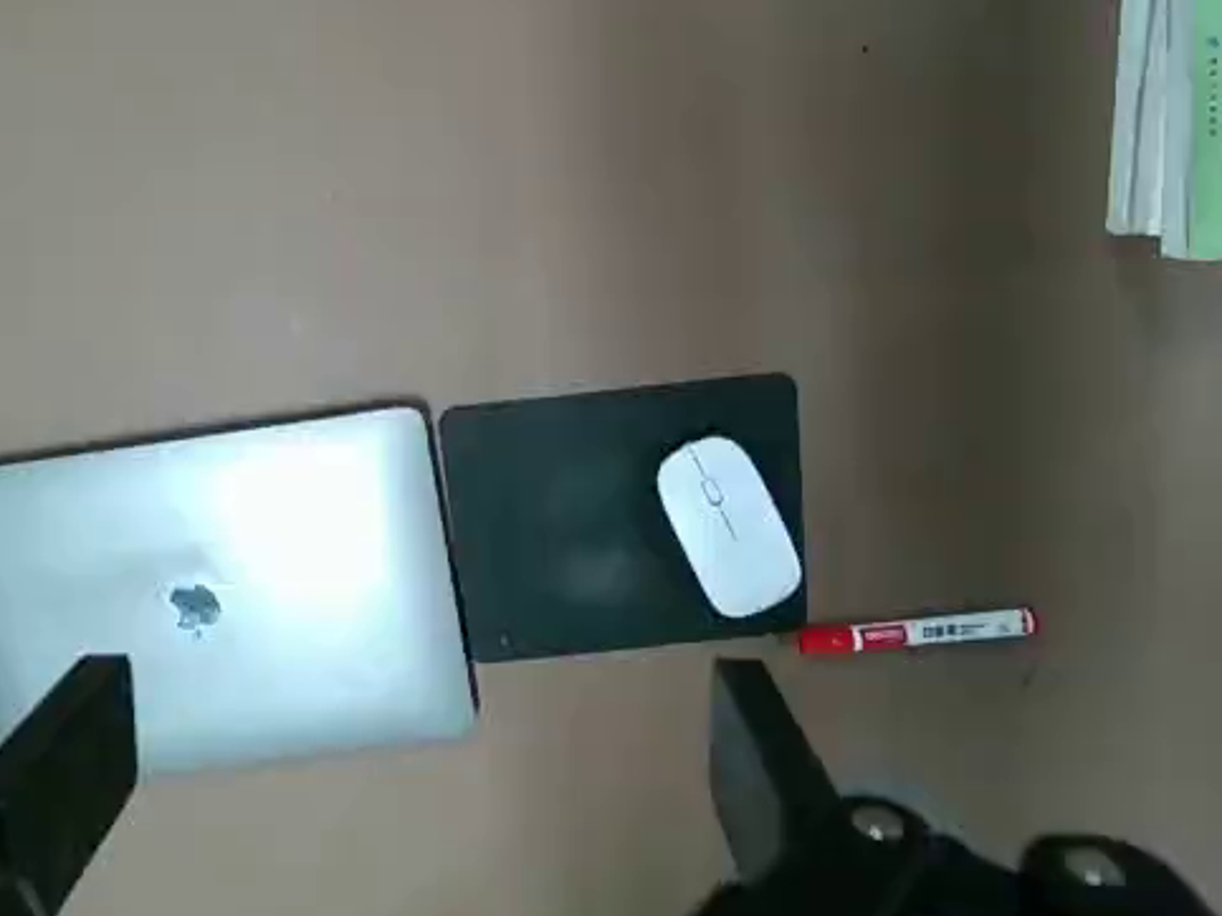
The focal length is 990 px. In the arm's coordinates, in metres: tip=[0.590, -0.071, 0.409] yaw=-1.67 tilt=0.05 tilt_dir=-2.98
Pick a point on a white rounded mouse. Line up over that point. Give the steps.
White rounded mouse: pixel (722, 514)
Spot straight below the gripper: (470, 315)
Error right in the image ≈ 0.142 m
Error up in the image ≈ -0.113 m
Image right, in the arm's axes = (cos(yaw), sin(yaw)) = (cos(-1.67), sin(-1.67)) = (-0.099, -0.995)
Image up, in the arm's axes = (-sin(yaw), cos(yaw)) = (0.995, -0.099)
Move = error right × image right + error up × image up = 0.142 × (-0.099, -0.995) + (-0.113) × (0.995, -0.099) = (-0.126, -0.130) m
Target = tip + move = (0.590, -0.071) + (-0.126, -0.130) = (0.464, -0.201) m
Distance to move = √((-0.126)² + (-0.130)²) = 0.181 m
Lined up to begin with (within 0.02 m)? 0.181 ≥ 0.02, so no
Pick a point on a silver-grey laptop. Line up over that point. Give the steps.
Silver-grey laptop: pixel (261, 565)
Spot straight below the gripper: (470, 315)
Error right in the image ≈ -0.125 m
Error up in the image ≈ -0.147 m
Image right, in the arm's axes = (cos(yaw), sin(yaw)) = (cos(-1.67), sin(-1.67)) = (-0.099, -0.995)
Image up, in the arm's axes = (-sin(yaw), cos(yaw)) = (0.995, -0.099)
Move = error right × image right + error up × image up = -0.125 × (-0.099, -0.995) + (-0.147) × (0.995, -0.099) = (-0.134, 0.139) m
Target = tip + move = (0.590, -0.071) + (-0.134, 0.139) = (0.456, 0.068) m
Distance to move = √((-0.134)² + 0.139²) = 0.193 m
Lined up to begin with (within 0.02 m)? 0.193 ≥ 0.02, so no
